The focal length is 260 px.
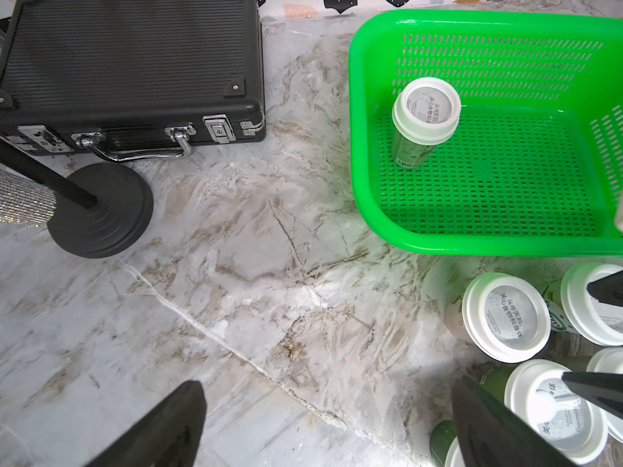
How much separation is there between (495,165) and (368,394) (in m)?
0.312

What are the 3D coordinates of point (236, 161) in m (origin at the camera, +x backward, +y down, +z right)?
(-0.352, -0.087, -0.097)

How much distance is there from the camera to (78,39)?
33.4 cm

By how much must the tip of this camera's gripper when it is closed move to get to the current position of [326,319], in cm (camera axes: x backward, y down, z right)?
(-19.5, 3.7, 1.2)

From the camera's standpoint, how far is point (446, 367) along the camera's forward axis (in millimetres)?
270

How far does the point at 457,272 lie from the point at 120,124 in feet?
1.376

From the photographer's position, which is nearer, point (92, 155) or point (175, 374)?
point (175, 374)

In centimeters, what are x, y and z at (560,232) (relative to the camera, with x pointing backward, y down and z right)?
(-30.6, -0.1, 30.9)

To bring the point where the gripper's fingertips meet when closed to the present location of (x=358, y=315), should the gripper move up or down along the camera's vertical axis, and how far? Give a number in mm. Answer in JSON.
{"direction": "down", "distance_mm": 33}

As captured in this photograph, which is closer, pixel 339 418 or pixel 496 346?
pixel 496 346

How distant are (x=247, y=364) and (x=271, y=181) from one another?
20.3cm

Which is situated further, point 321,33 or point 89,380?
point 321,33

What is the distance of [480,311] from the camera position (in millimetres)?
212

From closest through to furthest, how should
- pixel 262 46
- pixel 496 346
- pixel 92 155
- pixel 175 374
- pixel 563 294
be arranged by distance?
pixel 496 346, pixel 563 294, pixel 175 374, pixel 92 155, pixel 262 46

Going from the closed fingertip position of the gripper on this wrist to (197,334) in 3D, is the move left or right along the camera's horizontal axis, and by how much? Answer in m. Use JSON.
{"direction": "left", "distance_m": 0.127}

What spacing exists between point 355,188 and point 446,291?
169 millimetres

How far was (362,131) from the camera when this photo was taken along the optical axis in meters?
0.247

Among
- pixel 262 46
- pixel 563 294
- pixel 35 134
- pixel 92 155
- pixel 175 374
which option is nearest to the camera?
pixel 563 294

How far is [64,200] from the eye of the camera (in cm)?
31.6

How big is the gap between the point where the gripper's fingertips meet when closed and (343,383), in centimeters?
20.0

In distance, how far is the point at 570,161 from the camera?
0.337 metres

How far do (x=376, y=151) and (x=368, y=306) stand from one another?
0.188 m

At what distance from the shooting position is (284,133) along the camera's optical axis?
36.5 cm

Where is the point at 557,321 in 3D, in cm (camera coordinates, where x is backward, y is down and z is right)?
(-24.4, 8.2, 24.6)

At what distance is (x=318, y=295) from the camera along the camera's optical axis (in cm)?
29.7

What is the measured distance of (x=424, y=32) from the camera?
0.947 ft

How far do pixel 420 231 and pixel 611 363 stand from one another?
0.637ft
